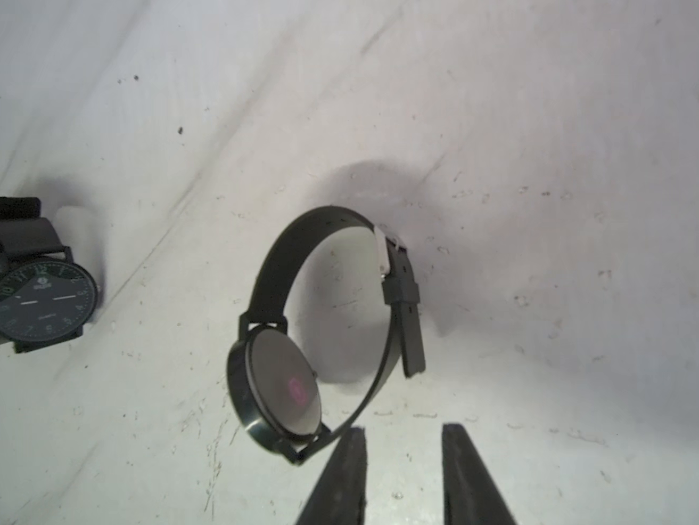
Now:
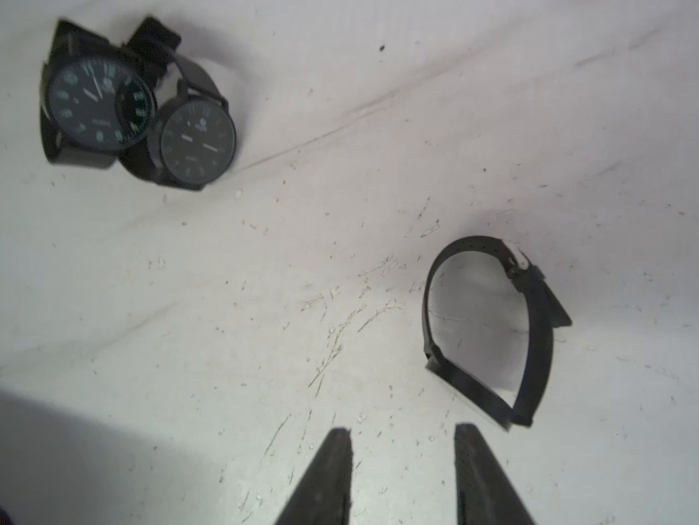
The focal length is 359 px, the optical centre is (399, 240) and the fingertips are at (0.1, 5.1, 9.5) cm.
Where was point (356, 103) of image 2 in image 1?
[175, 198]
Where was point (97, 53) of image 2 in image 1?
out of view
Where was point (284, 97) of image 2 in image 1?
[123, 218]
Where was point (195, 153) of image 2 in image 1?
[50, 310]
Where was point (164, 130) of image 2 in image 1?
out of view
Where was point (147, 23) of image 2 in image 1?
out of view
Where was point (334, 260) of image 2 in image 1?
[194, 372]
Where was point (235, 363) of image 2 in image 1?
[147, 495]
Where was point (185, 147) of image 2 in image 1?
[33, 310]
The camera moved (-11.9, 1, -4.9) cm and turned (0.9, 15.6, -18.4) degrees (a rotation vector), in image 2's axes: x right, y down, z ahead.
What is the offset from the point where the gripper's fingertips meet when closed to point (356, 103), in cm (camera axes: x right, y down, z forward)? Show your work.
Match in image 1: (175, 198)
Lens distortion: small
Without the rotation = (175, 198) rotated by (-0.9, -15.6, 18.4) degrees = (43, 91)
Shift in x = 43 - 356 = -313 px
Pixels from centre = 43 - 399 = -356 px
Depth = (focal length × move right - pixels from centre × move ahead) / shift = (359 × (-11.9) - (-356) × (-4.9)) / (-313) = (-4272.1 - 1744.4) / (-313) = -6016.5 / (-313) = 19.2 cm
Right of the camera ≈ -2.3 cm
Down from the camera ≈ -6.8 cm
From the fingertips = (right, down, depth) - fingertips = (-2.3, -6.8, 19.2) - (0.1, 5.1, 9.5) = (-2.4, -11.9, 9.7) cm
Is that point where the fingertips would close? no
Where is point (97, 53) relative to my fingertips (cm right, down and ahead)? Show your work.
Match in image 1: out of view, so can't triangulate
Depth by eye ≈ 15.1 cm
Right of the camera ≈ -12.8 cm
Down from the camera ≈ -7.4 cm
From the fingertips = (right, down, depth) - fingertips = (-12.8, -7.4, 15.1) - (0.1, 5.1, 9.5) = (-12.9, -12.5, 5.6) cm
Is that point where the fingertips would close? no
